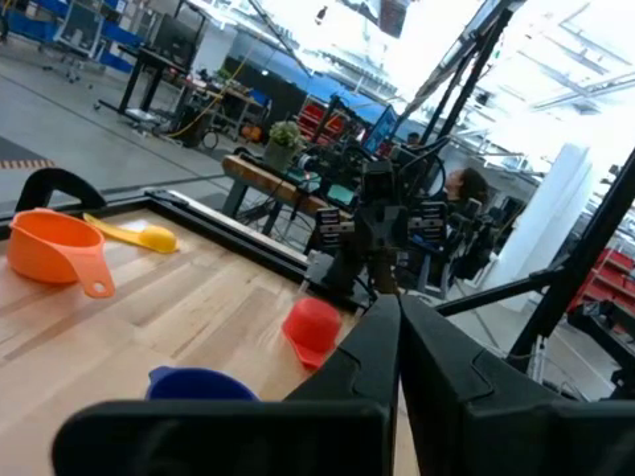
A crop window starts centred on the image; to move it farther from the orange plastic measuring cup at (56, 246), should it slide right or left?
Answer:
right
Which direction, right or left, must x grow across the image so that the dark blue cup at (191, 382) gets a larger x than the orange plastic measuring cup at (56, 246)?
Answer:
right
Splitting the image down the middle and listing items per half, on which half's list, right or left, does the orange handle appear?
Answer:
left
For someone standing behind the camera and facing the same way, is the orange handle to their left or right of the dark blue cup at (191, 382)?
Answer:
left
